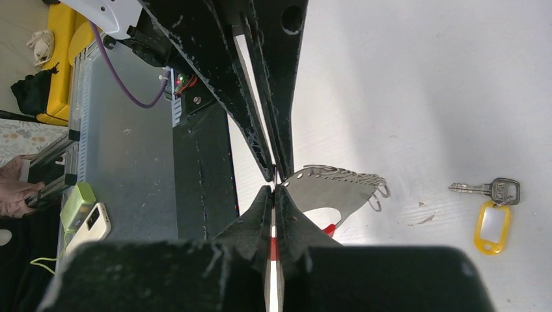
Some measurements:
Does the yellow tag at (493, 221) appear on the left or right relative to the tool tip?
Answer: Right.
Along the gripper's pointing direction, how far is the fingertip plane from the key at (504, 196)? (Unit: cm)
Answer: 5.0 centimeters.
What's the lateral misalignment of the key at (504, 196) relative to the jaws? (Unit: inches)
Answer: Right 8.1 inches.
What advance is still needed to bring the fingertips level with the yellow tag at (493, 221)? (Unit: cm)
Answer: 3.4 centimeters.
